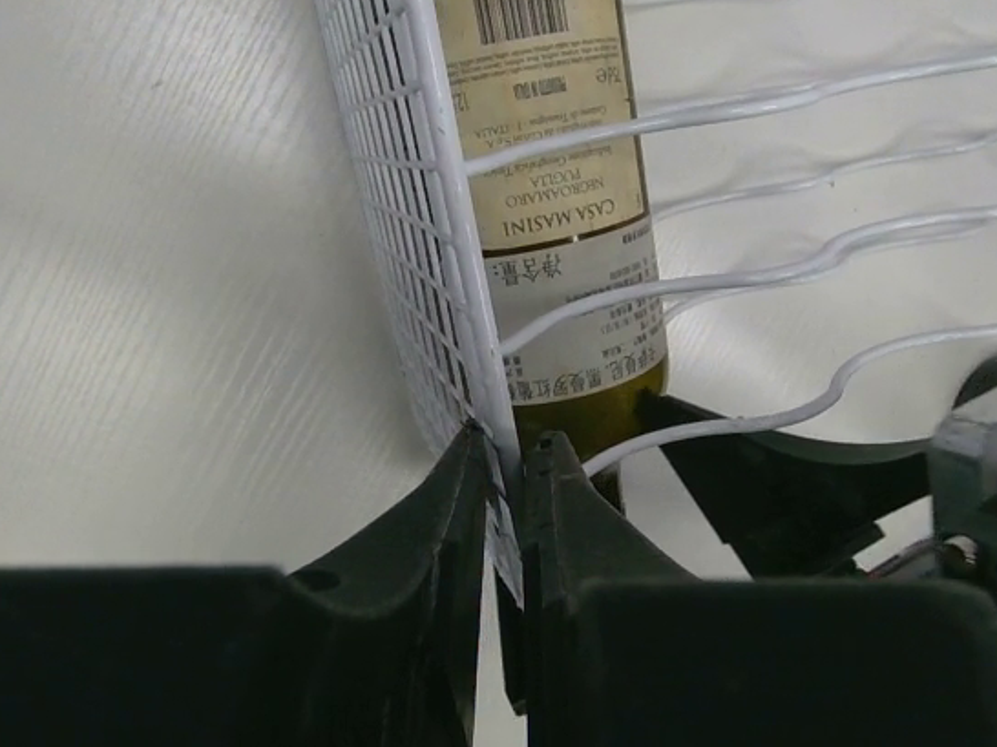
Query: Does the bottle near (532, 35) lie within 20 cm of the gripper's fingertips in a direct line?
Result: yep
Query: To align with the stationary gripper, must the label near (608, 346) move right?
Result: nope
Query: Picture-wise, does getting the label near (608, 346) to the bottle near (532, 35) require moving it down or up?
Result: up
